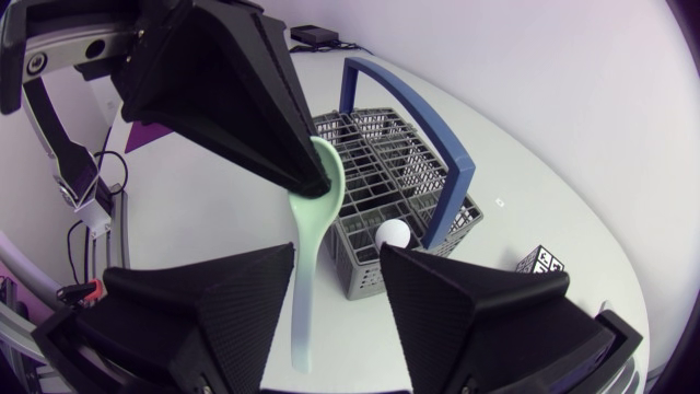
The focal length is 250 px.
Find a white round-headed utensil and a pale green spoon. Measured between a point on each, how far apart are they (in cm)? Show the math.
White round-headed utensil: at (391, 232), depth ≈ 18.3 cm
Pale green spoon: at (310, 236), depth ≈ 10.1 cm
Difference across the image ≈ 5.3 cm
Depth difference = 18.3 - 10.1 = 8.2 cm
Straight-line distance = sqrt(difference across the image^2 + depth difference^2) = sqrt(5.3^2 + 8.2^2) = 9.8 cm
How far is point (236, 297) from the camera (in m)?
0.066
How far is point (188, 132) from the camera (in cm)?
7.9
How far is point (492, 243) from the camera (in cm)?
33.7
